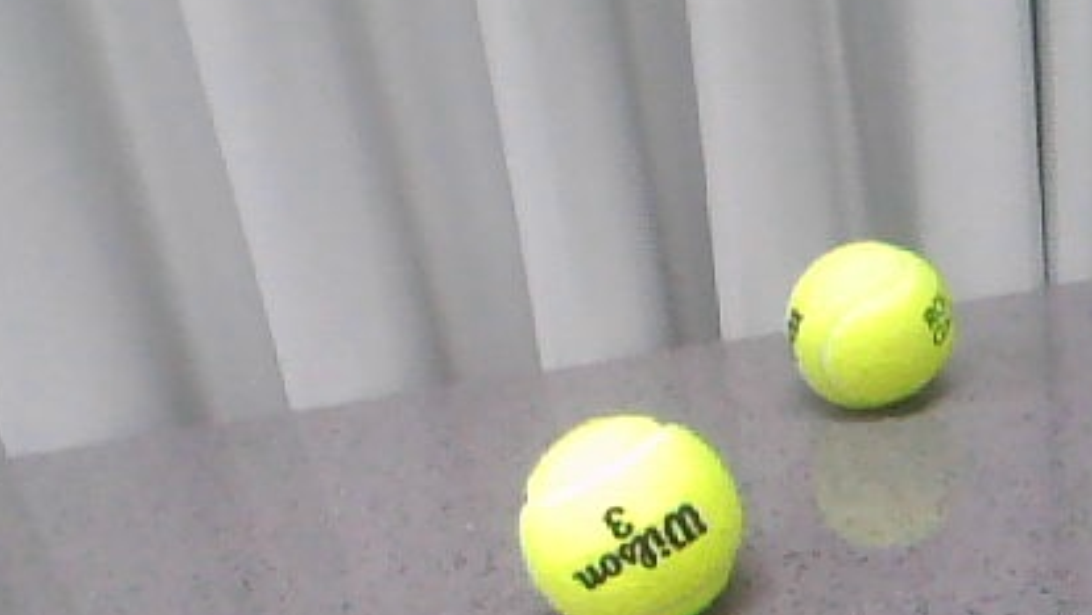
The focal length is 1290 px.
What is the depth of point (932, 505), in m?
0.446
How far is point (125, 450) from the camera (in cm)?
67.5
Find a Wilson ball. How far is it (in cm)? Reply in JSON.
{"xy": [629, 510], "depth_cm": 36.7}
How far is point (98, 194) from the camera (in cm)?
64.6
